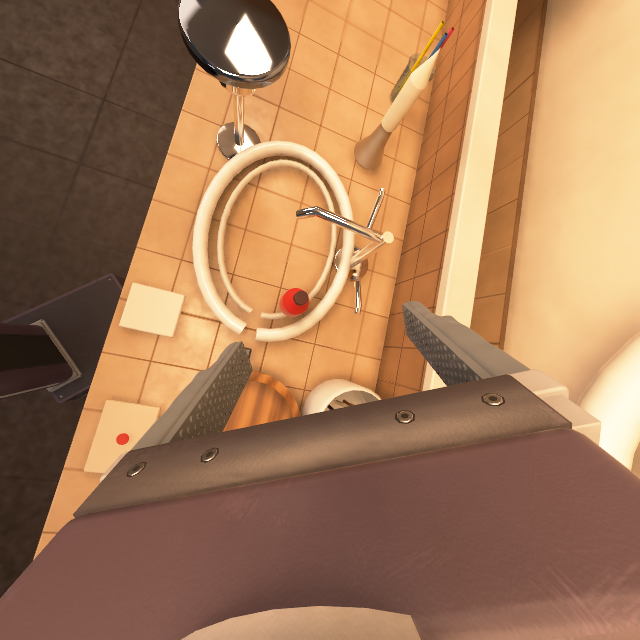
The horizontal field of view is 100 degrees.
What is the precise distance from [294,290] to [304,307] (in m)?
0.05

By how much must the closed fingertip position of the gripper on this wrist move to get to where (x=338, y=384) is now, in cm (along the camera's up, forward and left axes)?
(-15.2, 49.9, -4.4)

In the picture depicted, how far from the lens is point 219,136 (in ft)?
2.36

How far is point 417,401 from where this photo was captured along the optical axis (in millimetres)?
69

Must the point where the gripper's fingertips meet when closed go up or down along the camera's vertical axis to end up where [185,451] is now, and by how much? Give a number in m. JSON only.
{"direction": "down", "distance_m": 0.023}

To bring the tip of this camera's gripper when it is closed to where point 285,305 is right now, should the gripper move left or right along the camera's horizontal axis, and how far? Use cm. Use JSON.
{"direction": "left", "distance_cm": 8.5}

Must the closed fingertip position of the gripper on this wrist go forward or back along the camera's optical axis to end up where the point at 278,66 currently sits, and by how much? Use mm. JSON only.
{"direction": "forward", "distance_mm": 293}

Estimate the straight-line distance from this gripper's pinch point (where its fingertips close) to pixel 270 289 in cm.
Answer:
57.8

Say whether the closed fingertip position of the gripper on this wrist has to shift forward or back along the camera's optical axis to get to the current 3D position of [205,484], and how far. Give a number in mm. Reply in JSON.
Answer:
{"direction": "back", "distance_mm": 125}

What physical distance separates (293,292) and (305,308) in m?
0.05

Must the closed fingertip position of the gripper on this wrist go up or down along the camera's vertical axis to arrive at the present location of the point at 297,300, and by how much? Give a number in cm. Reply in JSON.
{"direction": "up", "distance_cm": 5.6}

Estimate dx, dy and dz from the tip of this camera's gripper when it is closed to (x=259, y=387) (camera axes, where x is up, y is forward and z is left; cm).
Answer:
(-16.5, 51.9, 16.2)

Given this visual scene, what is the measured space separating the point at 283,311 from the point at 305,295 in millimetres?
110

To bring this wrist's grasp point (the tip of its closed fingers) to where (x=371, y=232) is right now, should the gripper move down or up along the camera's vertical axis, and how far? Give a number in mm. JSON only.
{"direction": "up", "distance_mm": 207}

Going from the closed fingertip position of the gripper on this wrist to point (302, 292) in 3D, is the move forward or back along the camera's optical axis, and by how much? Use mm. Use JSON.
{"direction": "forward", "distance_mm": 409}

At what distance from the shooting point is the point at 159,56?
1515mm

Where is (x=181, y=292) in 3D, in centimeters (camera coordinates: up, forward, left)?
(6.9, 67.5, 34.9)

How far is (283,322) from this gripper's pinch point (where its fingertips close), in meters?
0.57

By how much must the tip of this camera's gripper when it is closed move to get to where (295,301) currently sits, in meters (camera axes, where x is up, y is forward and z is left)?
(0.054, 0.409, 0.057)

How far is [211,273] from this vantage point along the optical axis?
2.291 ft
